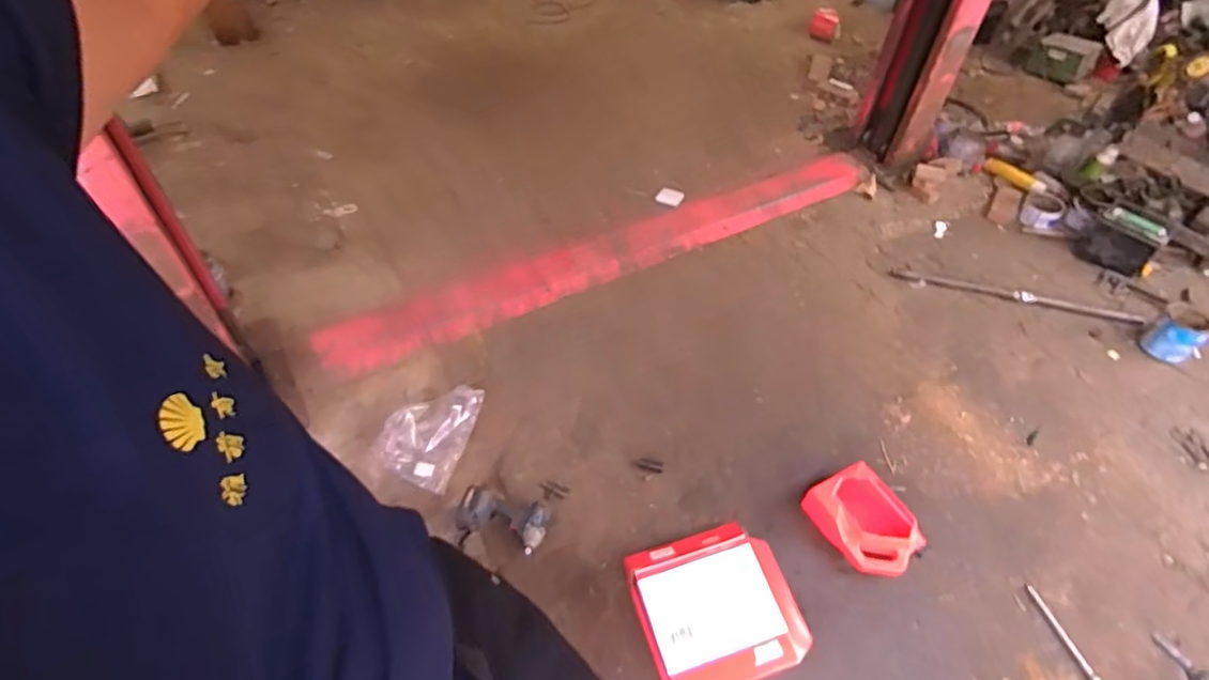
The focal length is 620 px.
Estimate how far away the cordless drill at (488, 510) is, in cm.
168.5
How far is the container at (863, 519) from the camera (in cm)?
162.5
